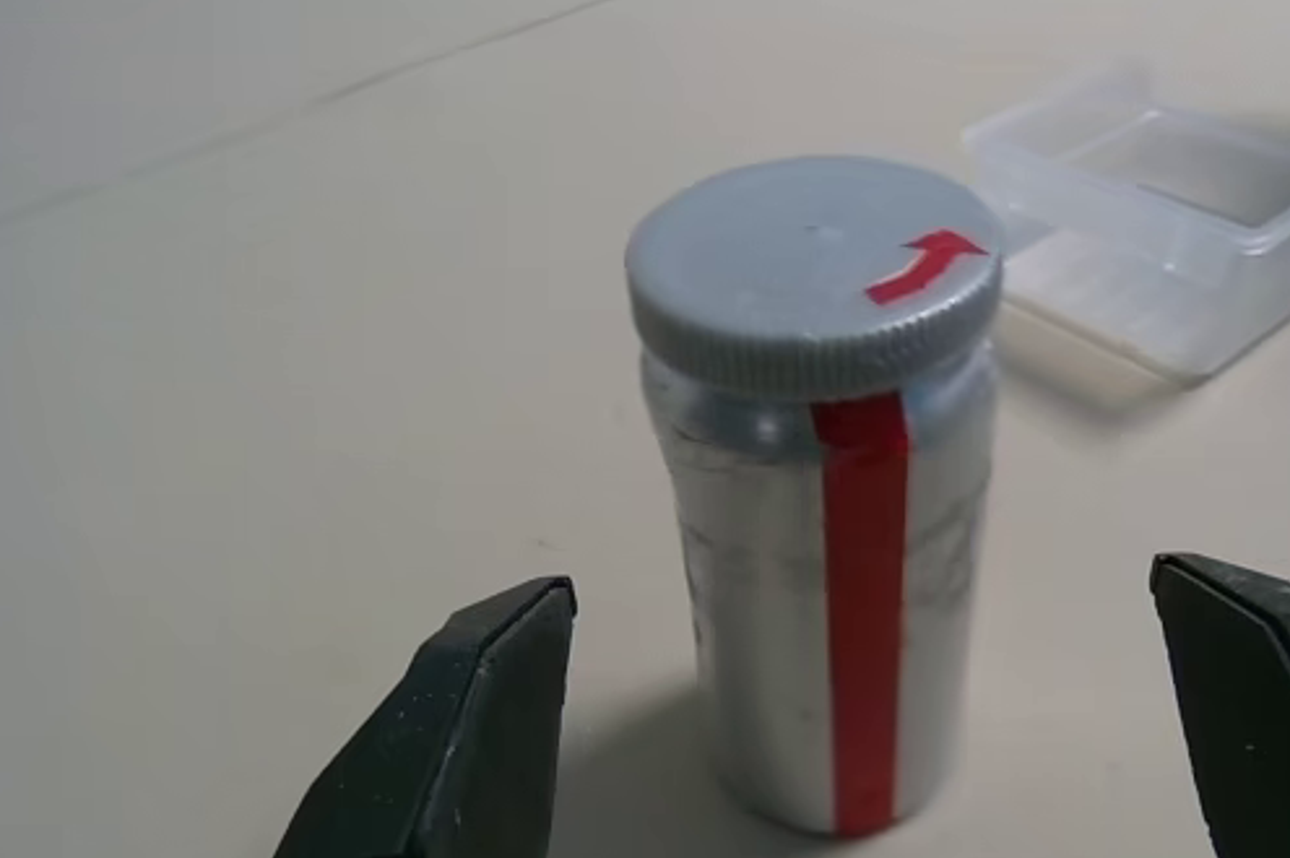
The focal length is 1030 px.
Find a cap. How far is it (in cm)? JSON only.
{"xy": [859, 318], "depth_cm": 12.7}
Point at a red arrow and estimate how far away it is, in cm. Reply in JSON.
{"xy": [940, 245], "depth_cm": 13.7}
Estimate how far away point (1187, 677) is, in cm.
11.6
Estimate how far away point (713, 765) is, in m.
0.217
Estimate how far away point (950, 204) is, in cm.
14.5
